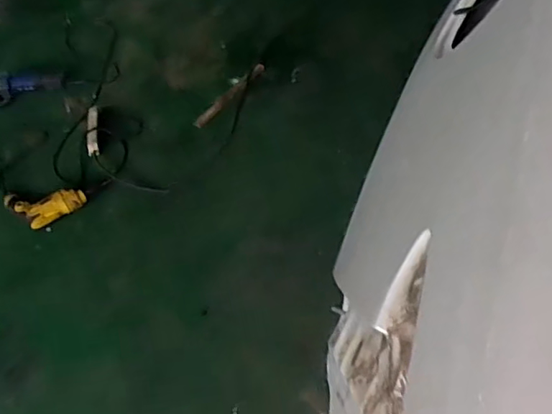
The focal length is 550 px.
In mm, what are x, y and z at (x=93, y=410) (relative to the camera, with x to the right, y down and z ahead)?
(-430, 480, 1276)

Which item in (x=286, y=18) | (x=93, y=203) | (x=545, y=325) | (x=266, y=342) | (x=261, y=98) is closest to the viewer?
(x=545, y=325)

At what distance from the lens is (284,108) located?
1706mm

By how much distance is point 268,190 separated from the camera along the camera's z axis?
1519 mm

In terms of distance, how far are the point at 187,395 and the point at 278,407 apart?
0.208m

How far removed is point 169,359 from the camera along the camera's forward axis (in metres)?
1.290

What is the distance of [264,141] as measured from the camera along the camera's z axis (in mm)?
1649

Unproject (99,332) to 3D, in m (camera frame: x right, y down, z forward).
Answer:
(-0.439, 0.312, 1.345)

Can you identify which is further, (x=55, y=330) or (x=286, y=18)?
(x=286, y=18)

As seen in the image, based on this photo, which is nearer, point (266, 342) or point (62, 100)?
point (266, 342)

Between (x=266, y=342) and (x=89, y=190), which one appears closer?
(x=266, y=342)

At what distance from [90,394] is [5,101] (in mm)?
1053

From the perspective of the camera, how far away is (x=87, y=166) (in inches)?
65.12

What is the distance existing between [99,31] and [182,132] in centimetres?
68.3

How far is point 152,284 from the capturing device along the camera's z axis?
4.575 ft

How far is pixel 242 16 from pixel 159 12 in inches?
14.52

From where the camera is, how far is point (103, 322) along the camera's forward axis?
4.468ft

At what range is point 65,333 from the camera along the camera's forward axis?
1343mm

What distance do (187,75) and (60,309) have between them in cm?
93.6

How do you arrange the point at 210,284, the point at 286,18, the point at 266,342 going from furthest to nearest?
the point at 286,18, the point at 210,284, the point at 266,342

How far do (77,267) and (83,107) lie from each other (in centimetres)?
62.0

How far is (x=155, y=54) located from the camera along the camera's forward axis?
202.9cm

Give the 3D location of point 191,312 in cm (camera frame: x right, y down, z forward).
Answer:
(-20.6, 25.6, 132.9)
